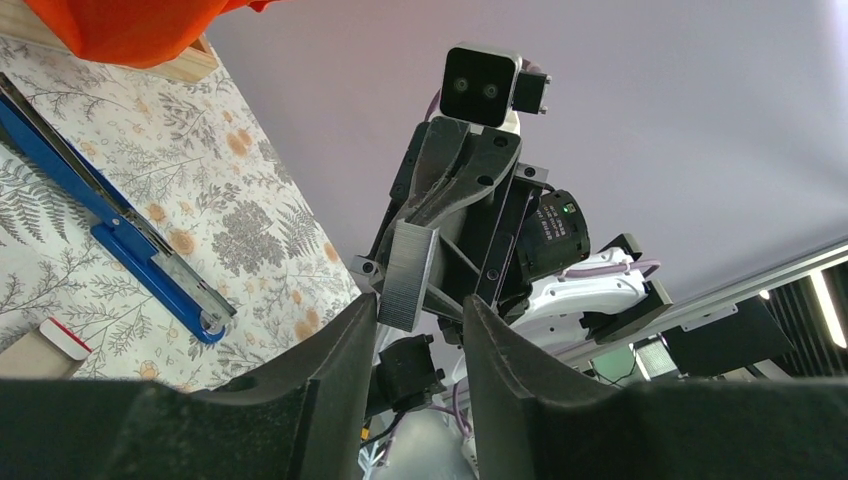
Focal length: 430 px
### What's the distance from my viewpoint to the light strip?
Approximately 164.5 cm.

### the depth at the staples?
Approximately 14.3 cm.

### The staples, length end to end?
Approximately 3.5 cm.

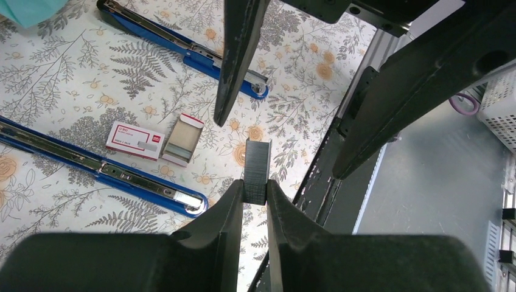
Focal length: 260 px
### What's the distance from my viewpoint to the staples?
Approximately 13.6 cm.

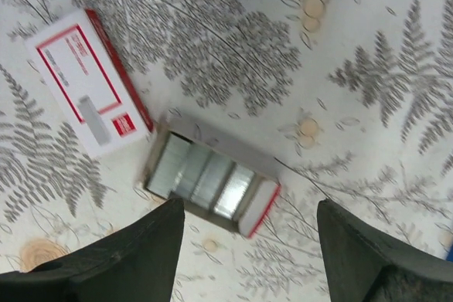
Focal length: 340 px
### What's the distance from my viewpoint to the red-and-white box sleeve?
Approximately 17.1 cm.

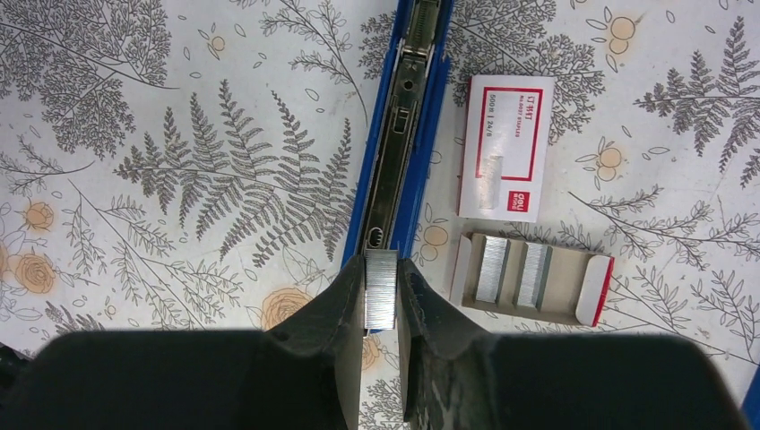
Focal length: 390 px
### What's the distance from my viewpoint to the red-and-white staple box lid?
Approximately 18.4 cm.

